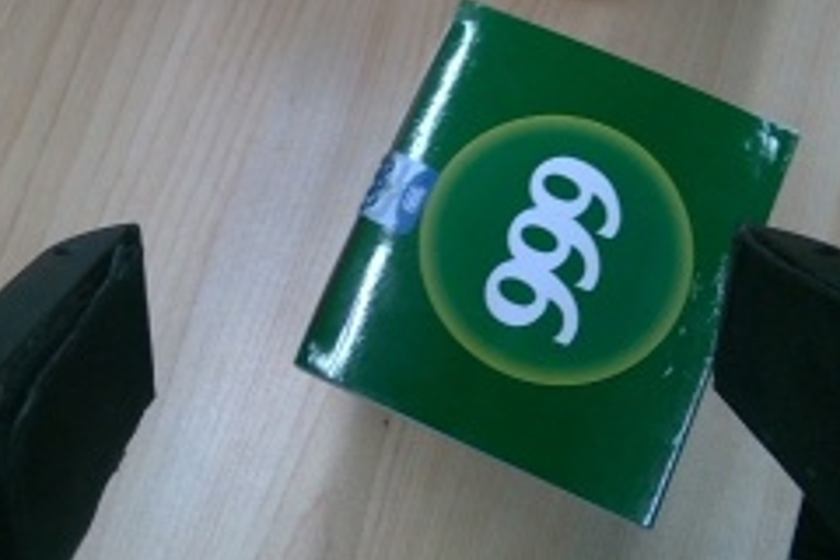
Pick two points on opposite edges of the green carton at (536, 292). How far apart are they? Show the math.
Real span ≈ 8.5 cm
Edges: (472, 443), (635, 64)
Span in the image = sqrt((635 - 472)^2 + (443 - 64)^2) = 413 px
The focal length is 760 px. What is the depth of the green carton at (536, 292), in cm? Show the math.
Distance from the camera = focal length * real span / span in the image = 760 * 8.5 / 413 = 15.6 cm
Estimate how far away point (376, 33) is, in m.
0.247
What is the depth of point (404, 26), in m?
0.247
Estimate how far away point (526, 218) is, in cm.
15.4
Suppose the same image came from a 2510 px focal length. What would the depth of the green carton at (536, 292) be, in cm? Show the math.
Distance from the camera = focal length * real span / span in the image = 2510 * 8.5 / 413 = 51.7 cm
